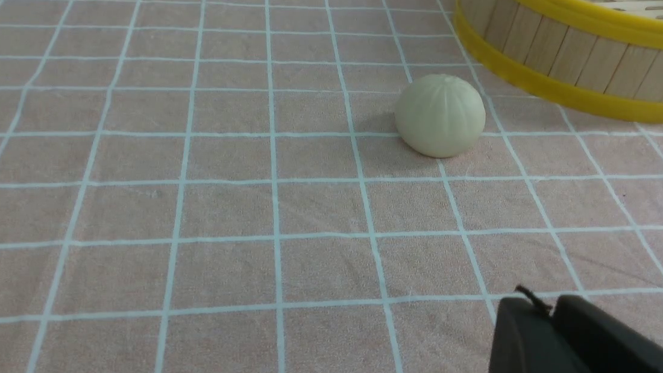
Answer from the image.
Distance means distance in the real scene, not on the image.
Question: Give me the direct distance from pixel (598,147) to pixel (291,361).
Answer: That's roughly 236 millimeters.

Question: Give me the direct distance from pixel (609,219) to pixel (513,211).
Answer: That's roughly 52 millimeters.

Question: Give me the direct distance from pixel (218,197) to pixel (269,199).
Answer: That's roughly 26 millimeters.

